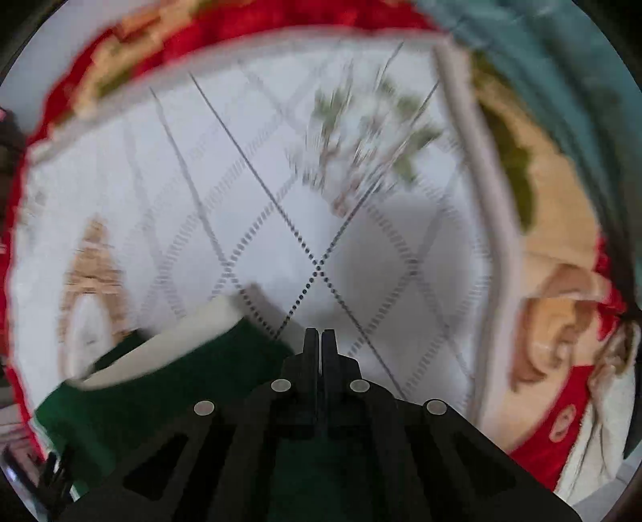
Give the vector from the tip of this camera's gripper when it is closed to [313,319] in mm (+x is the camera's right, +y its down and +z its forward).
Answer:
(-5, -5, 31)

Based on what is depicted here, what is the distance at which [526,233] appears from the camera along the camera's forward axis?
15.5 cm

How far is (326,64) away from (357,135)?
9.0cm

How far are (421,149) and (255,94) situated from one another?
0.15m

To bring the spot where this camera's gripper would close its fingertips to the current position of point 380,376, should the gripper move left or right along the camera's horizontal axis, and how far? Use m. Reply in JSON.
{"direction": "right", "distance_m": 0.042}

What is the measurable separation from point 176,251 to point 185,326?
0.06 meters

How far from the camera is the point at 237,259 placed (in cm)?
16.4

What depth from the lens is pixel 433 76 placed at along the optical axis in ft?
0.53

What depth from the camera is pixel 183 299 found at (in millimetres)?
165

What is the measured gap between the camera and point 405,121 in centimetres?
16.2

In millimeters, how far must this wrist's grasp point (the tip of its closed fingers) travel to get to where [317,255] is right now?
57

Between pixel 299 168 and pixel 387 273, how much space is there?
9.5 centimetres

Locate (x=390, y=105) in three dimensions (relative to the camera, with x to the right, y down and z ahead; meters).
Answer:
(0.058, -0.136, 0.163)

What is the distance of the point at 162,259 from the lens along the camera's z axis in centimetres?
16.7

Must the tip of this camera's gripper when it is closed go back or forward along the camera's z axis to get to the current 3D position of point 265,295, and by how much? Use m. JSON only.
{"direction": "forward", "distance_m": 0.033}

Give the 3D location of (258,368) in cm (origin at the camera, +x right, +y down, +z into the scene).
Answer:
(-3.7, 5.9, 14.1)

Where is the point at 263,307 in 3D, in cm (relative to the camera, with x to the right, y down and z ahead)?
(-3.7, 2.4, 16.2)

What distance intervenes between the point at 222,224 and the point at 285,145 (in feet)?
0.25

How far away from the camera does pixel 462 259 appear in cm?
15.8

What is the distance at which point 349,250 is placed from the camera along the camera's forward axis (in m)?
0.16

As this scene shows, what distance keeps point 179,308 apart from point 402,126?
0.22 m

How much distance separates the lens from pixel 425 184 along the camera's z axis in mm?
161
